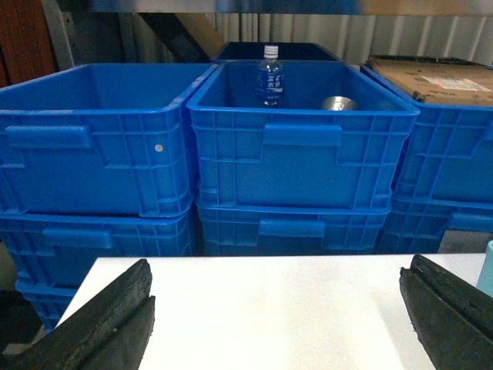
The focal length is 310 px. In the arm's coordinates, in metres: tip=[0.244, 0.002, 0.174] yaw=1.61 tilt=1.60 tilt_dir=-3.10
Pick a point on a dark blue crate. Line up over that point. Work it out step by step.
Dark blue crate: at (245, 230)
Where the gripper would land: below the image
Gap right in the image ≈ -0.019 m
Gap up in the image ≈ 0.350 m
Image right, in the arm's axes = (cos(yaw), sin(yaw)) = (cos(1.61), sin(1.61)) = (-0.039, 0.999)
Image up, in the arm's axes = (-sin(yaw), cos(yaw)) = (-0.999, -0.039)
Move = gap right * image right + gap up * image up = -0.019 * (-0.039, 0.999) + 0.350 * (-0.999, -0.039) = (-0.349, -0.033) m
New position = tip + move = (0.244, 0.002) + (-0.349, -0.033) = (-0.105, -0.031) m
Length of the move = sqrt((-0.349)^2 + (-0.033)^2) = 0.351 m
Already lined up (within 0.02 m)? 0.351 >= 0.02, so no
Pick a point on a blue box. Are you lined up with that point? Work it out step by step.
Blue box: at (303, 156)
Where the gripper would land: below the image
Gap right in the image ≈ 0.067 m
Gap up in the image ≈ 0.341 m
Image right, in the arm's axes = (cos(yaw), sin(yaw)) = (cos(1.61), sin(1.61)) = (-0.039, 0.999)
Image up, in the arm's axes = (-sin(yaw), cos(yaw)) = (-0.999, -0.039)
Move = gap right * image right + gap up * image up = 0.067 * (-0.039, 0.999) + 0.341 * (-0.999, -0.039) = (-0.343, 0.054) m
New position = tip + move = (0.244, 0.002) + (-0.343, 0.054) = (-0.099, 0.056) m
Length of the move = sqrt((-0.343)^2 + 0.054^2) = 0.347 m
Lined up (within 0.02 m)? 0.347 >= 0.02, so no
